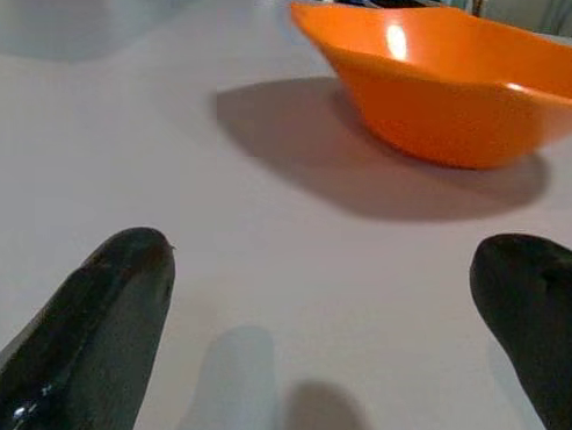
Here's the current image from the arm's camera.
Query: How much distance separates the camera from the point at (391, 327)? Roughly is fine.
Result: approximately 0.15 m
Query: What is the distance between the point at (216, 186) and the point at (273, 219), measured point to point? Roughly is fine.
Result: approximately 0.03 m
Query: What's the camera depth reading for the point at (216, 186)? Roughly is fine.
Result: approximately 0.21 m
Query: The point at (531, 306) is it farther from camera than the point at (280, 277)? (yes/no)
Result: no
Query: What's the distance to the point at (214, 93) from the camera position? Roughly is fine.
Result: approximately 0.30 m
